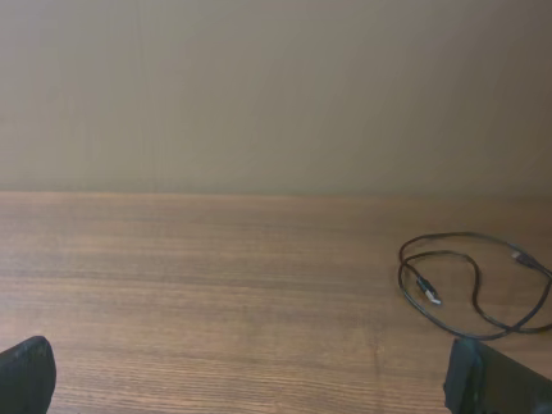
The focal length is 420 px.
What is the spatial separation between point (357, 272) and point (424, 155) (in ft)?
0.818

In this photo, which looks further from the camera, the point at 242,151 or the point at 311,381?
the point at 242,151

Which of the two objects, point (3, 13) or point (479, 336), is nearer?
point (479, 336)

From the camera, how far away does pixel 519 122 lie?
0.582 meters

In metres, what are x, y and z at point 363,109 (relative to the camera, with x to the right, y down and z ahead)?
(0.121, -0.136, 0.584)

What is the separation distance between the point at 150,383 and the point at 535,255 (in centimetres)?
43.2

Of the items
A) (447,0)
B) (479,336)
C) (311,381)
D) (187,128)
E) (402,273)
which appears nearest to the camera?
(311,381)

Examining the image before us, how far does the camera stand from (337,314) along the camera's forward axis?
0.389m

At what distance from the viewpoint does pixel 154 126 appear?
1.997 feet

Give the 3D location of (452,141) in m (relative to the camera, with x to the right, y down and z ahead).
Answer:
(0.250, -0.093, 0.599)

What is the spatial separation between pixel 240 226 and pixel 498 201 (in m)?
0.376

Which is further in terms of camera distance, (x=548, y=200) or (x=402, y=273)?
(x=548, y=200)

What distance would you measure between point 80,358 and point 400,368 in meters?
0.261

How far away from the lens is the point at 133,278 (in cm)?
43.9

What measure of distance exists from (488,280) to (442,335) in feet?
0.369

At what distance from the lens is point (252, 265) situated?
462 mm

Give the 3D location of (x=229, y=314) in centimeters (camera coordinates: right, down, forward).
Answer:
(-4.4, 10.1, 38.8)

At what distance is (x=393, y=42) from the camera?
544 millimetres

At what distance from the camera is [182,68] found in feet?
1.871

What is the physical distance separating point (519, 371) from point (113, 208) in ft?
1.928

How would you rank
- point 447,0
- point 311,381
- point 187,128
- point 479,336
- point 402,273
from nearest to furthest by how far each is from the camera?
point 311,381 → point 479,336 → point 402,273 → point 447,0 → point 187,128

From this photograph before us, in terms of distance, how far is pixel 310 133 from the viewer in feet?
1.979

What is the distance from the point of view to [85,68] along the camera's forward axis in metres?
0.575
